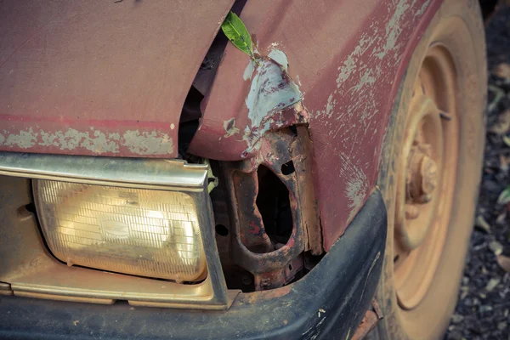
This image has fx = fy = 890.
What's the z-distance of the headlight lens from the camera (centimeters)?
105.4 cm
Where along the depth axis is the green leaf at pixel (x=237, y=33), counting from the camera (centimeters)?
102.3 cm
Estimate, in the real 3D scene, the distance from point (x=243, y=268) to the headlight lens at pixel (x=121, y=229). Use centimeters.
15.4 cm
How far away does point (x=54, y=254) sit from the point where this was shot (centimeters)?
111.9 cm
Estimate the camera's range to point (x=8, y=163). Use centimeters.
102.1 cm
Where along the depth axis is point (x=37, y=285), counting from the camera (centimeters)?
109.0 cm
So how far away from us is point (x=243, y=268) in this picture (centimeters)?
108.1 cm
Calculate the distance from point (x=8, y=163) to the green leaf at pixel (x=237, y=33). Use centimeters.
30.3 cm
